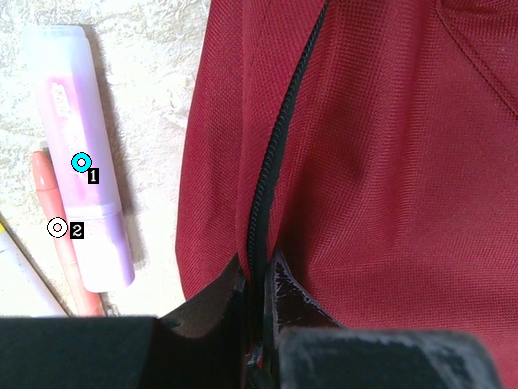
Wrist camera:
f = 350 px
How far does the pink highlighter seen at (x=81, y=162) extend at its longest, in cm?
It comes to about 11.6 centimetres.
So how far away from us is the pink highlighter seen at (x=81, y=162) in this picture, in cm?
Close to 14.5 centimetres.
